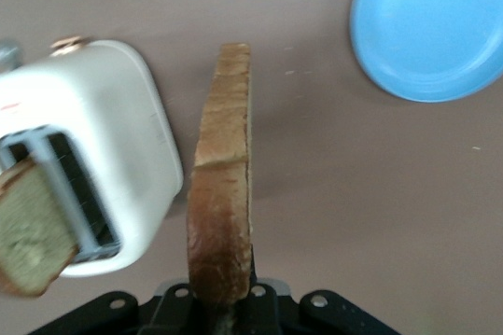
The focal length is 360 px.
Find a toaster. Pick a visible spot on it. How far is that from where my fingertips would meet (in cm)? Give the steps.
Where the fingertips would meet: pixel (227, 262), depth ≈ 16.4 cm
Toaster: pixel (82, 110), depth ≈ 31.4 cm
Forward = object depth - fingertip depth = 31.4 - 16.4 = 15.0 cm
Right of the fingertips ≈ -13.6 cm
Down from the fingertips ≈ -7.6 cm
Straight-line distance = √(forward² + right² + down²) = √(15.0² + (-13.6)² + (-7.6)²) = 21.6 cm
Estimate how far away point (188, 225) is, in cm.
10.6
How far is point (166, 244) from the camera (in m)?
0.56
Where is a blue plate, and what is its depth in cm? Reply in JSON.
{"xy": [447, 1], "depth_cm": 40.6}
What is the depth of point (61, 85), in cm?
30.7
